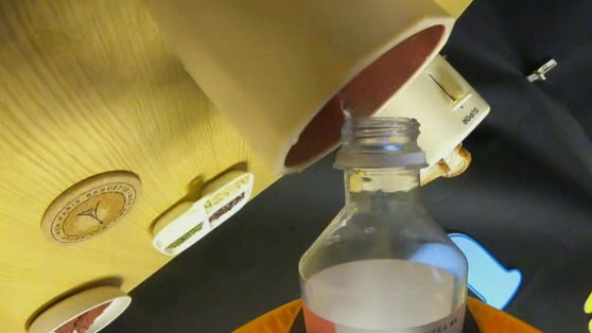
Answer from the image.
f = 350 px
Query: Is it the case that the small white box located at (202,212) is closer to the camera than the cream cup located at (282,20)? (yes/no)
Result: no
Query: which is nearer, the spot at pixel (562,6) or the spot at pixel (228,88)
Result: Of the two, the spot at pixel (562,6) and the spot at pixel (228,88), the one nearest the camera is the spot at pixel (228,88).
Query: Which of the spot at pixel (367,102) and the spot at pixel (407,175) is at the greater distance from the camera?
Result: Of the spot at pixel (367,102) and the spot at pixel (407,175), the more distant from the viewpoint is the spot at pixel (367,102).
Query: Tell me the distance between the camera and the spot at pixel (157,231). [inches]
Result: Measured from the camera, the spot at pixel (157,231) is 13.1 inches away.
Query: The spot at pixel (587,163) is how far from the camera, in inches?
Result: The spot at pixel (587,163) sits 34.2 inches from the camera.
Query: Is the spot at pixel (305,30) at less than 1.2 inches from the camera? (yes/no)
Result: no
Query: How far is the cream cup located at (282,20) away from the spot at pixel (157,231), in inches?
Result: The spot at pixel (157,231) lies at a distance from the cream cup located at (282,20) of about 12.4 inches.
